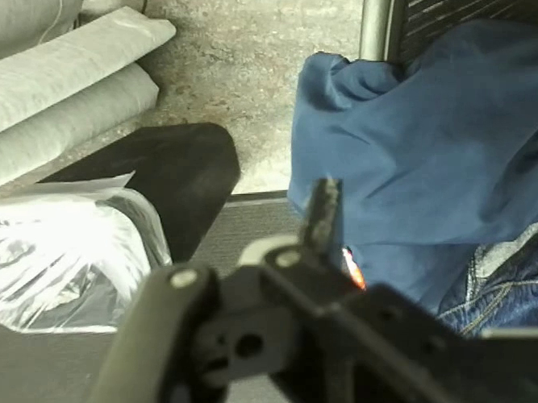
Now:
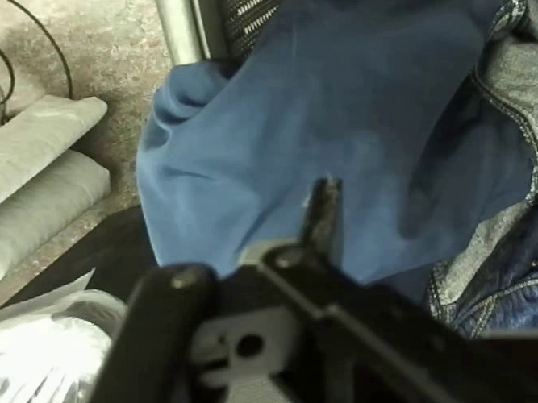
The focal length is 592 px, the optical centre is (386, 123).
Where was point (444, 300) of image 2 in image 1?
[479, 274]
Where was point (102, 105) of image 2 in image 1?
[172, 29]
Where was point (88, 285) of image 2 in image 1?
[127, 184]
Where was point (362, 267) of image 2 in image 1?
[443, 233]
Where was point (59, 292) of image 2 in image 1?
[99, 183]
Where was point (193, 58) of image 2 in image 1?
[374, 57]
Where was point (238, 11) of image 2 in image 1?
[408, 33]
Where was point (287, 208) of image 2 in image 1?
[411, 178]
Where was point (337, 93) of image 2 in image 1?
[466, 110]
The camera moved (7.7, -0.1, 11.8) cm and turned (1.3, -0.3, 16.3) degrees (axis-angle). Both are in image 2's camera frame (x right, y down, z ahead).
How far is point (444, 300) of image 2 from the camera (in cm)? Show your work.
In image 1: (479, 274)
Lens distortion: small
With the camera's turn undone = (479, 274) rotated by (-1.3, 0.3, -16.3) degrees = (523, 255)
Parallax in x = 523 - 444 = 79 px
Pixels from centre = 523 - 386 = 137 px
Depth = (focal length * move right - pixels from centre * move ahead) / parallax = (592 * 7.7 - 137 * 11.8) / 79 = (4558.4 - 1616.6) / 79 = 2941.8 / 79 = 37.2 cm
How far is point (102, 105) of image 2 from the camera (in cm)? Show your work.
In image 1: (172, 29)
Lens distortion: small
With the camera's turn undone = (172, 29) rotated by (-1.3, 0.3, -16.3) degrees = (160, 106)
Parallax in x = 160 - 102 = 58 px
Pixels from centre = 160 - 386 = -226 px
Depth = (focal length * move right - pixels from centre * move ahead) / parallax = (592 * 7.7 - (-226) * 11.8) / 58 = (4558.4 - (-2666.8)) / 58 = 7225.2 / 58 = 124.6 cm
